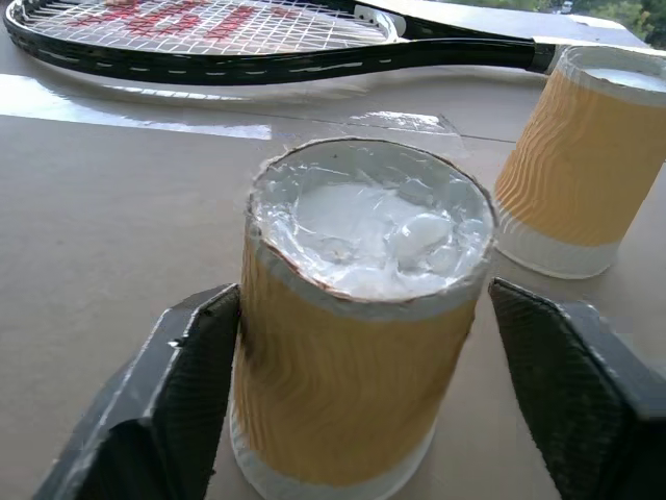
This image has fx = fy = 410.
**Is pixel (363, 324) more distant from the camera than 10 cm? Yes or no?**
No

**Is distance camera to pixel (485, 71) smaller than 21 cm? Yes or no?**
No

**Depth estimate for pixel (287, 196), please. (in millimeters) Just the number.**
88

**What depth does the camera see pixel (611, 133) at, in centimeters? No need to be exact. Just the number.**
15

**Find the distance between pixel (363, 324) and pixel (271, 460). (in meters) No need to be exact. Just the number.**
0.05

